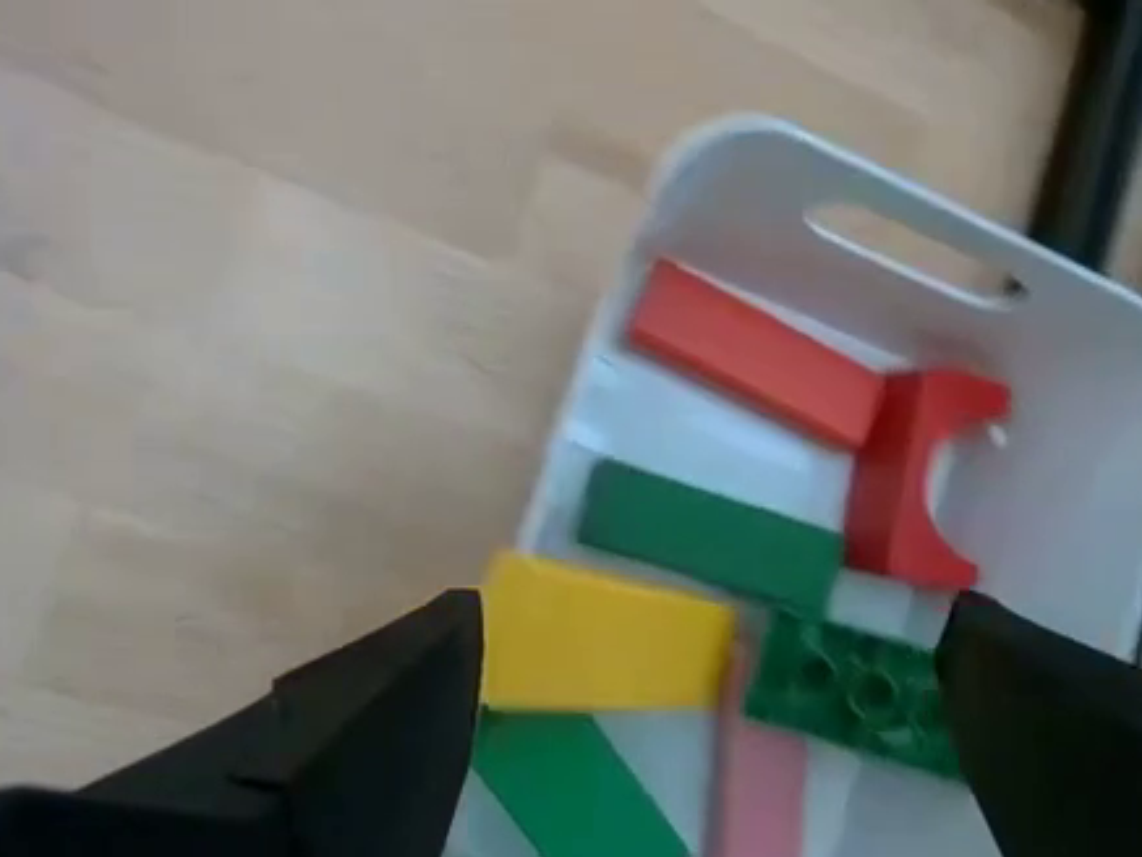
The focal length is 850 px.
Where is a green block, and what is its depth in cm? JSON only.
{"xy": [563, 782], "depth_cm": 20.7}
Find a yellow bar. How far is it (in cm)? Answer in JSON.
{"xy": [602, 644], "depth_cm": 19.6}
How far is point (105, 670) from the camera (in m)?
0.21
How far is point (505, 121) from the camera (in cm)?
23.7
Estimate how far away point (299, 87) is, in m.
0.22
